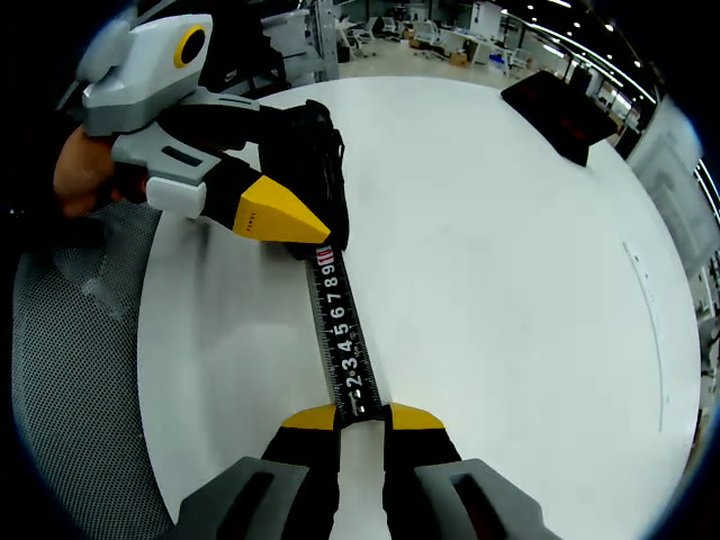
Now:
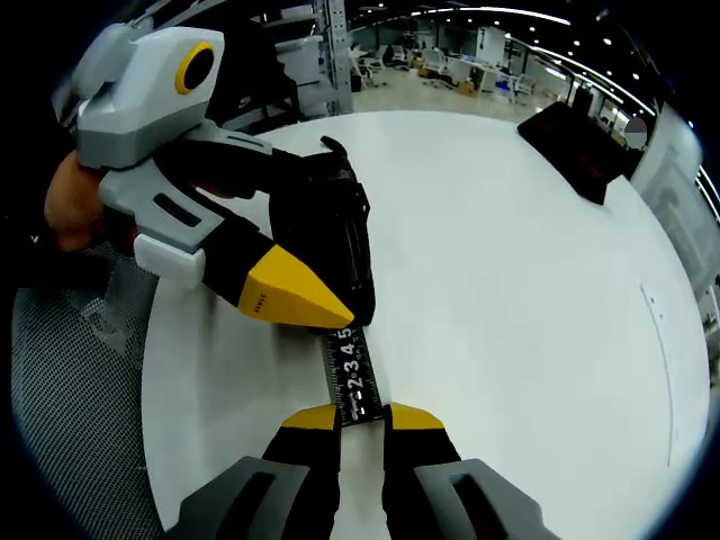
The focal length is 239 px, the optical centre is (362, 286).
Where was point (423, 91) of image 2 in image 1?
[414, 62]
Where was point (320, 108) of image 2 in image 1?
[307, 78]
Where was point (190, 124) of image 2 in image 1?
[186, 91]
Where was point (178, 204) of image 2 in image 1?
[182, 152]
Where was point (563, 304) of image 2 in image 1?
[539, 245]
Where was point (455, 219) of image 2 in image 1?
[431, 167]
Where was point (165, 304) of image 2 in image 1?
[161, 258]
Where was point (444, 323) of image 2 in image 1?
[420, 252]
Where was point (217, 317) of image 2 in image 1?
[208, 264]
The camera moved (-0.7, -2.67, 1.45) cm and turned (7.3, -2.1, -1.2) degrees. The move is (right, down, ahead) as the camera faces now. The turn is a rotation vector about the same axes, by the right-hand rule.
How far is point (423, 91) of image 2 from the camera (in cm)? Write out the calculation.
In image 1: (414, 62)
Lens distortion: too large to triangulate
Estimated depth ≈ 258.8 cm
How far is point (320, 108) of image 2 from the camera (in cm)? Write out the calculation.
In image 1: (307, 78)
Lens distortion: too large to triangulate
Estimated depth ≈ 83.5 cm
